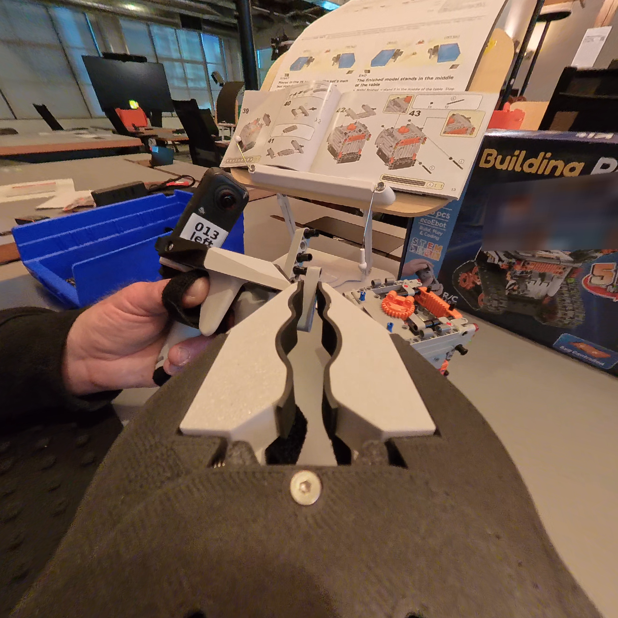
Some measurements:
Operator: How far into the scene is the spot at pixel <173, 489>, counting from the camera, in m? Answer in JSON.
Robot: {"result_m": 0.049}
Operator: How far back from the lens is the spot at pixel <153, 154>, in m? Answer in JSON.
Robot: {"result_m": 1.320}
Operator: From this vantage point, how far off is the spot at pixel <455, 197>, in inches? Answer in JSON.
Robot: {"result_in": 10.5}
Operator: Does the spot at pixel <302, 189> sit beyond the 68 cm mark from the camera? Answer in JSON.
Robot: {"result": false}
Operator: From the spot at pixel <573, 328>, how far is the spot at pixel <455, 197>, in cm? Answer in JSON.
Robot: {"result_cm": 21.4}
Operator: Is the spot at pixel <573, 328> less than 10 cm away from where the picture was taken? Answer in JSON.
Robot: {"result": false}
